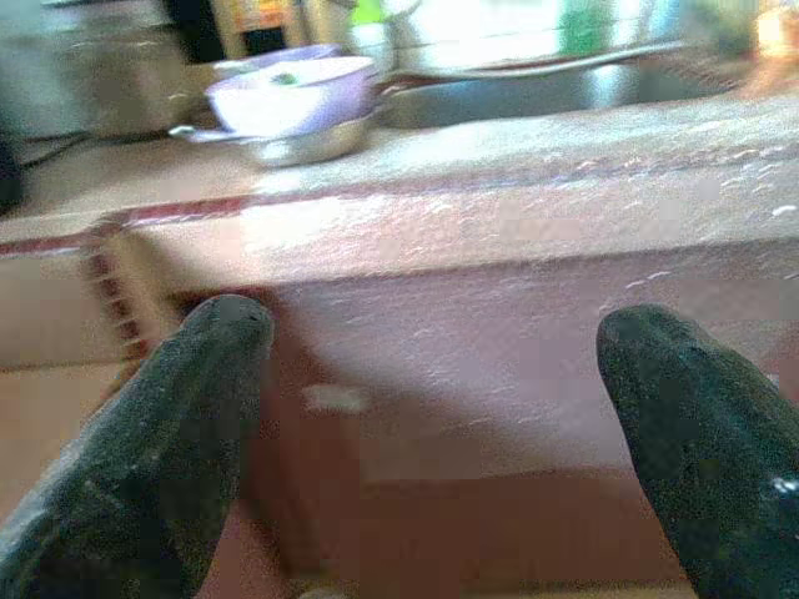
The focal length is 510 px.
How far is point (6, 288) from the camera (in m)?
0.36
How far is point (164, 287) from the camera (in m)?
0.41
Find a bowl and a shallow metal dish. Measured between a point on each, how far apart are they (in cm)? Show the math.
Bowl: pixel (303, 96), depth ≈ 40.3 cm
Shallow metal dish: pixel (320, 146), depth ≈ 41.7 cm
Offset in the image plane ≈ 3.8 cm
Depth offset = 41.7 − 40.3 = 1.4 cm
Total distance = √(offset in the image plane² + depth offset²) = √(3.8² + 1.4²) = 4.0 cm
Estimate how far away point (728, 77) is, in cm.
56.9
